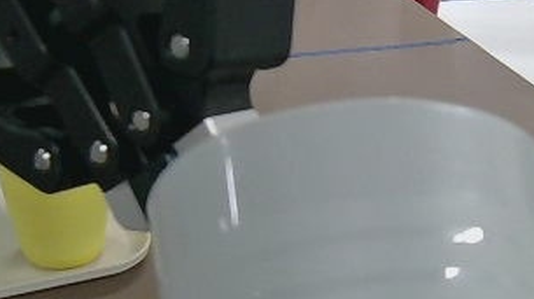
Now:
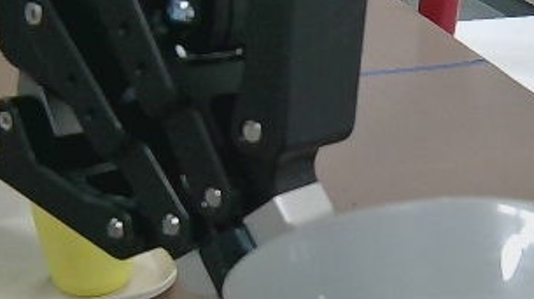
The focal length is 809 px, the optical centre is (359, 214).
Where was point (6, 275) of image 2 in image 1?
out of view
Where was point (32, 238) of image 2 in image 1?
[2, 211]
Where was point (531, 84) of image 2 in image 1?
[513, 64]
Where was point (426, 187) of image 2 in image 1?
hidden
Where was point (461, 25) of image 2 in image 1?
[444, 5]
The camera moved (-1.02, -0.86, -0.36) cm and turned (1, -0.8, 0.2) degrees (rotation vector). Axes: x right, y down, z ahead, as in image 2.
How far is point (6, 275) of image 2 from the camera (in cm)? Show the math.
In image 1: out of view, so can't triangulate
Depth: about 58.5 cm
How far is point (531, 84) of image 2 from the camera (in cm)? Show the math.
In image 1: (513, 64)
Lens distortion: small
With the camera's turn undone = (513, 64) rotated by (-1, 0.8, -0.2) degrees = (524, 78)
Shift in x = 524 - 531 = -7 px, too small to triangulate
Depth: about 125.7 cm
